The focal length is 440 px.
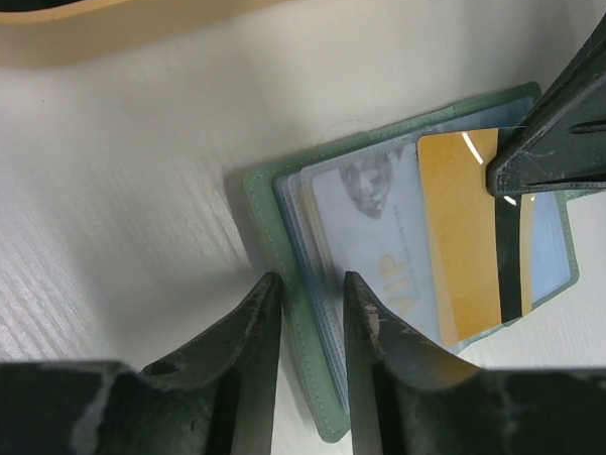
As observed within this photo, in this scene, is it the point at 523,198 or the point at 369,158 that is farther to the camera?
the point at 523,198

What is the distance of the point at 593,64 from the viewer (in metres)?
0.153

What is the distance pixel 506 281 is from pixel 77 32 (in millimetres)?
177

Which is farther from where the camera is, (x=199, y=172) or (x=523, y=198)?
(x=523, y=198)

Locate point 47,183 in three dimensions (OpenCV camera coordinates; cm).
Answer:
(-7.3, -1.3, 12.7)

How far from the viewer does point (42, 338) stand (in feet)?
0.419

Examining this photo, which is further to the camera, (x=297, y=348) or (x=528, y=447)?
(x=297, y=348)

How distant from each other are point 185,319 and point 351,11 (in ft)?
0.418

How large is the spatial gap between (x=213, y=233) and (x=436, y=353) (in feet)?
0.293

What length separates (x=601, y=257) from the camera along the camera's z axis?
0.776 feet

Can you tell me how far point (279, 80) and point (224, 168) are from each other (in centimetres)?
3.8

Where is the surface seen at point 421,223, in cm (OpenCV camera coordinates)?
(4.6, -0.2, 16.6)

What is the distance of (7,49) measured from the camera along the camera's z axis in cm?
10.8

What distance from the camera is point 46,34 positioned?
100mm

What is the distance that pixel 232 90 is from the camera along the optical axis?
147 mm

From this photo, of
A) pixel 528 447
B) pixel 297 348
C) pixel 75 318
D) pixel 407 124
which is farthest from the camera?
pixel 407 124

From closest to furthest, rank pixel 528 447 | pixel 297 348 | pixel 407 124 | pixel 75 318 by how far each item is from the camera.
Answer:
pixel 528 447 → pixel 75 318 → pixel 297 348 → pixel 407 124

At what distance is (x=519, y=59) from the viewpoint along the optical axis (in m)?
0.203

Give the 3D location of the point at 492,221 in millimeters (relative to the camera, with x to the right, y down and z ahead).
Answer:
(79, -3, 178)

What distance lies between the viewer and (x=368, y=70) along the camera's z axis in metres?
0.169

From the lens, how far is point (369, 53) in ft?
0.553

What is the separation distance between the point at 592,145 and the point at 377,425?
15.2 cm

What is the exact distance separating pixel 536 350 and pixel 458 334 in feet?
0.233
